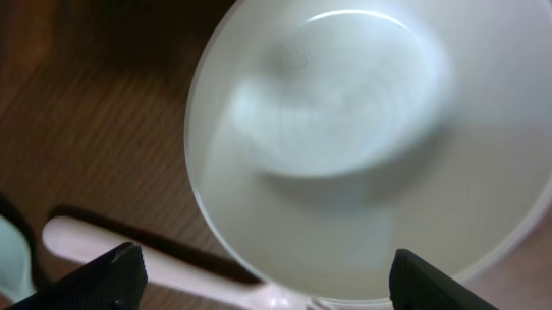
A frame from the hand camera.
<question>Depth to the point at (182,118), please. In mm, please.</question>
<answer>146 mm</answer>
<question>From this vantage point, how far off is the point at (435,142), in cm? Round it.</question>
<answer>15 cm</answer>
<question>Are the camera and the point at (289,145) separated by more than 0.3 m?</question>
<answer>no</answer>
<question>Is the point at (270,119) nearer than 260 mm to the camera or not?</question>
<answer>yes</answer>
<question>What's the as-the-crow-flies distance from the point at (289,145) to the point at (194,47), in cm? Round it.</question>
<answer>6 cm</answer>
